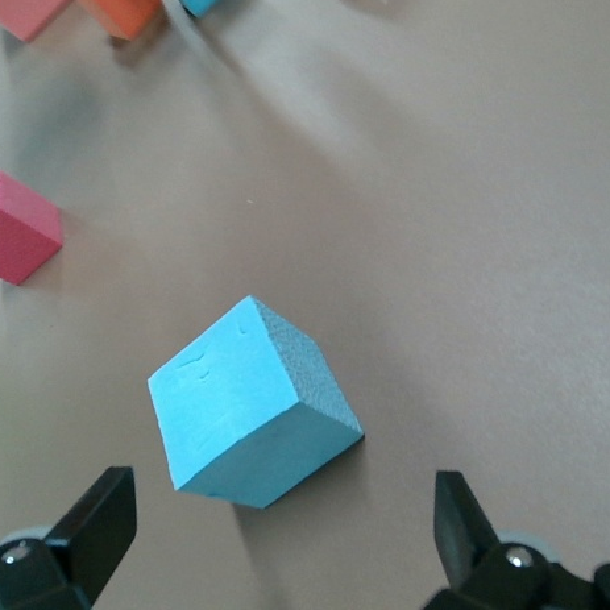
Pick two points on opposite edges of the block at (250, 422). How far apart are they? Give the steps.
True size ≈ 8.0 cm
Edge pixels: (192, 342), (294, 483)
Apparent size = sqrt((294 - 192)^2 + (483 - 342)^2) = 174 px
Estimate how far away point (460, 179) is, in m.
0.273
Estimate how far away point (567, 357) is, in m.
0.209
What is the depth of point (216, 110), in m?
0.420
